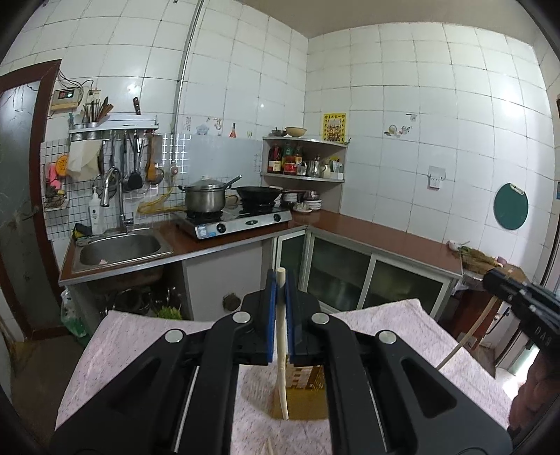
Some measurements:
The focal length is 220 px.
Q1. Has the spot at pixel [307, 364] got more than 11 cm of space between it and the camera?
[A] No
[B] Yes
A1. [A] No

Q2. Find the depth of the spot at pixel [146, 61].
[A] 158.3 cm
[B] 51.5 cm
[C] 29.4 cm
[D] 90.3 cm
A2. [D] 90.3 cm

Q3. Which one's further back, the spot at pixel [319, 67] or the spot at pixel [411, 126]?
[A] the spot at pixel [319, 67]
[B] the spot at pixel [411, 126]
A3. [A] the spot at pixel [319, 67]

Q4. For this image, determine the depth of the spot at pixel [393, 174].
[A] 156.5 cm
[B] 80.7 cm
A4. [A] 156.5 cm

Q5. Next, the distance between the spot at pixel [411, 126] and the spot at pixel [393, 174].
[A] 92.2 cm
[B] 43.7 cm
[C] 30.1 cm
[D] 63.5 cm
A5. [B] 43.7 cm

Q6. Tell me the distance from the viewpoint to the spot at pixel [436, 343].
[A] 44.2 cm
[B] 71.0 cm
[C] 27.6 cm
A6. [A] 44.2 cm

